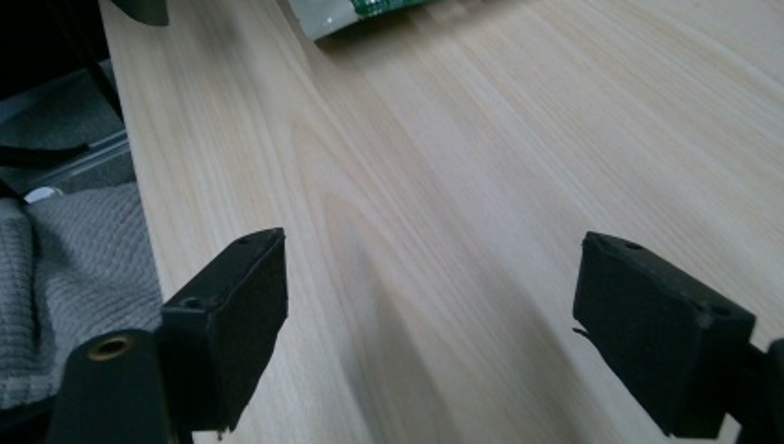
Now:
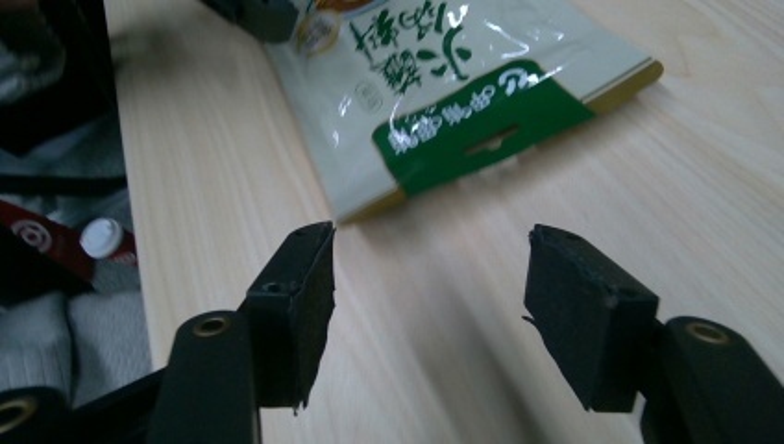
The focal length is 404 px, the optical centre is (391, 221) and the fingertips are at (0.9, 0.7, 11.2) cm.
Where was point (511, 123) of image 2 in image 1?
out of view
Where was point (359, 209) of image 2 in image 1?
[330, 33]
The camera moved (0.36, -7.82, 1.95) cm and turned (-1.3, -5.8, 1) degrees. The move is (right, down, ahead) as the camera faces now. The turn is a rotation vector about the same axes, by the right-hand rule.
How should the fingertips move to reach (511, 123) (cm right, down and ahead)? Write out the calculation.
Same point in image 1: out of view, so can't triangulate
Depth ≈ 15.2 cm
Right of the camera = (x - centre x) · depth / focal length = (511 - 391) · 15.2 / 404 = 4.5 cm
Down from the camera = (y - centre y) · depth / focal length = (123 - 221) · 15.2 / 404 = -3.7 cm
Offset = (right, down, depth) - fingertips = (4.5, -3.7, 15.2) - (0.9, 0.7, 11.2) = (3.6, -4.4, 4.0) cm
Between the fingers? no
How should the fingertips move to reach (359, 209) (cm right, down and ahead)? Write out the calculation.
Same point in image 1: (330, 33)
Lens distortion: small
Without the rotation = (330, 33) rotated by (1.3, 5.8, -1) degrees = (368, 25)
Shift in y = 25 - 209 = -184 px
Pixels from centre = 25 - 221 = -196 px
Depth = (focal length · move down - pixels from centre · move ahead) / shift = (404 · (-7.82) - (-196) · 1.95) / (-184) = (-3159.28 - (-382.2)) / (-184) = -2777.08 / (-184) = 15.1 cm
Right of the camera = (x - centre x) · depth / focal length = (359 - 391) · 15.1 / 404 = -1.2 cm
Down from the camera = (y - centre y) · depth / focal length = (209 - 221) · 15.1 / 404 = -0.4 cm
Offset = (right, down, depth) - fingertips = (-1.2, -0.4, 15.1) - (0.9, 0.7, 11.2) = (-2.1, -1.1, 3.9) cm
Between the fingers? no
